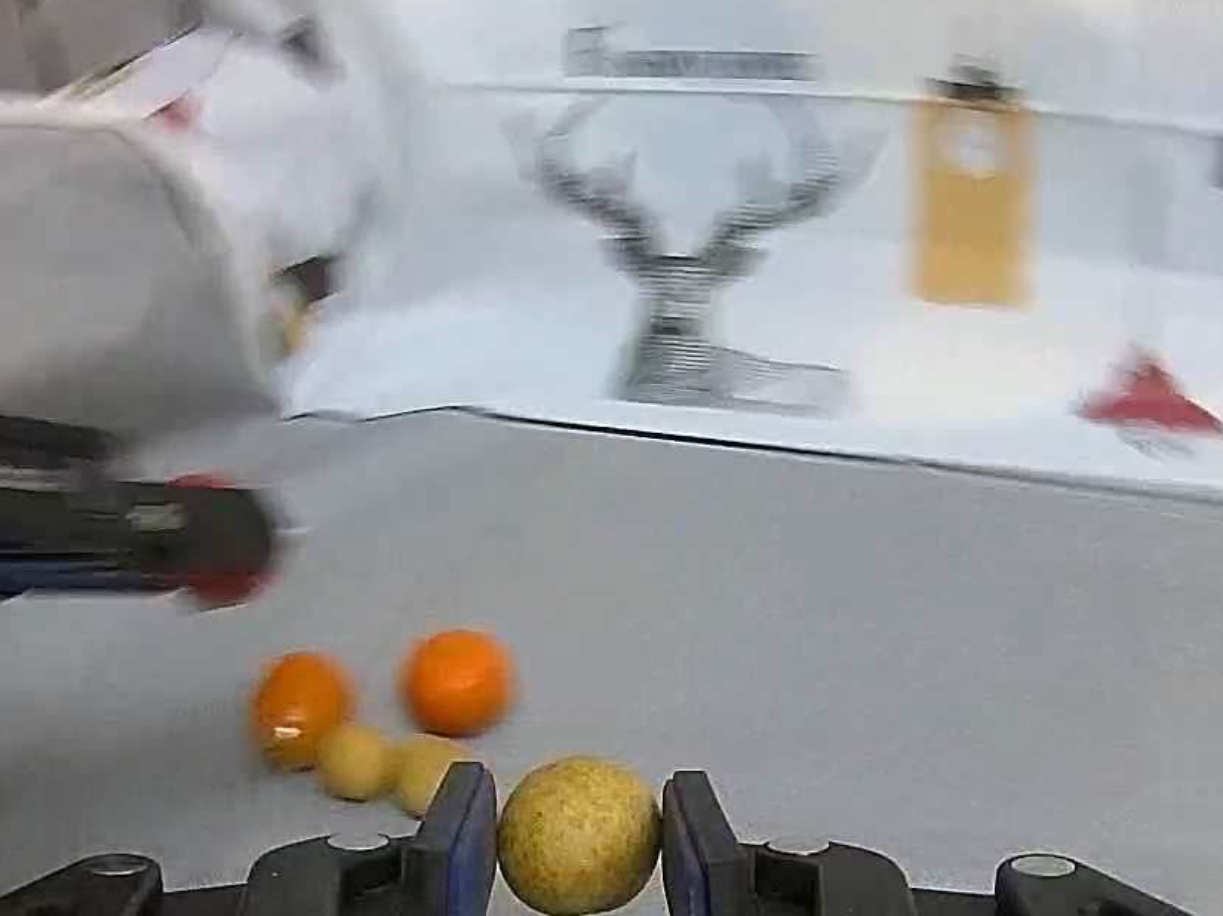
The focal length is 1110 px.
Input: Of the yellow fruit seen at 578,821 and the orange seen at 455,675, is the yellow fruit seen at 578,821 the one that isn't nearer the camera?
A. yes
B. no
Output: B
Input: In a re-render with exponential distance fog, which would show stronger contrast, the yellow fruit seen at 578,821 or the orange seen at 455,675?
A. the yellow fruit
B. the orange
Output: A
